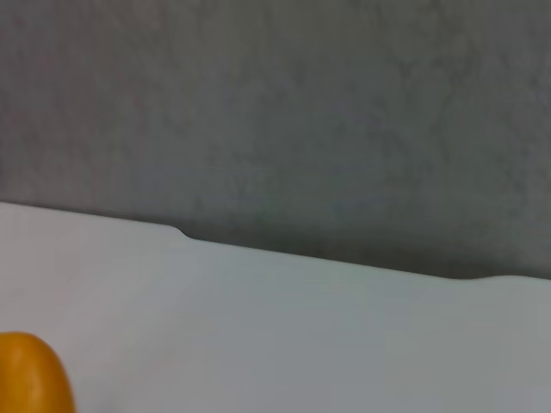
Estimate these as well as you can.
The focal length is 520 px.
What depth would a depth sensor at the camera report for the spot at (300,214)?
58.1cm
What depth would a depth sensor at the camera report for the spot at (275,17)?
48.3cm
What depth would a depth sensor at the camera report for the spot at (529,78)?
43.9cm
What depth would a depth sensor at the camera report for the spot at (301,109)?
51.8cm
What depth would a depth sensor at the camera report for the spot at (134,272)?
57.8cm
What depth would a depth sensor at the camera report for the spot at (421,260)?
54.9cm
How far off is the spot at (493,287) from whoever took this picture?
48.9cm
